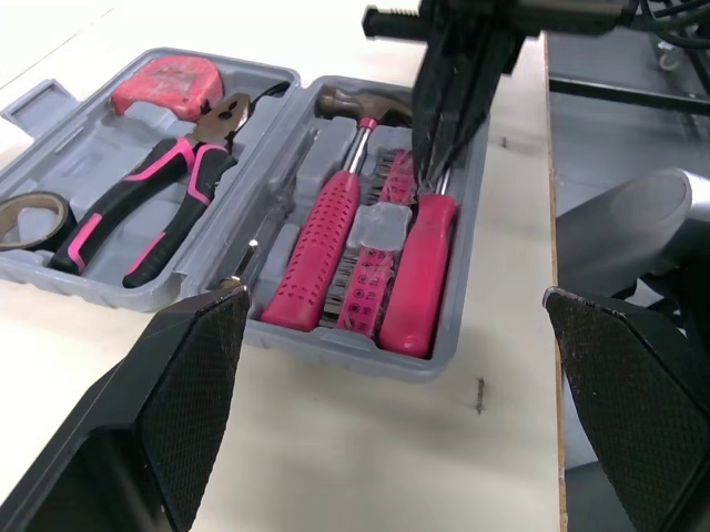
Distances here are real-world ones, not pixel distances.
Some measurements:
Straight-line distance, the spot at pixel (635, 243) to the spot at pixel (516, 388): 243 millimetres.
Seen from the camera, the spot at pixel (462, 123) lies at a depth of 212 millimetres.
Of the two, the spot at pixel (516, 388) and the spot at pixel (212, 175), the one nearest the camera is the spot at pixel (516, 388).
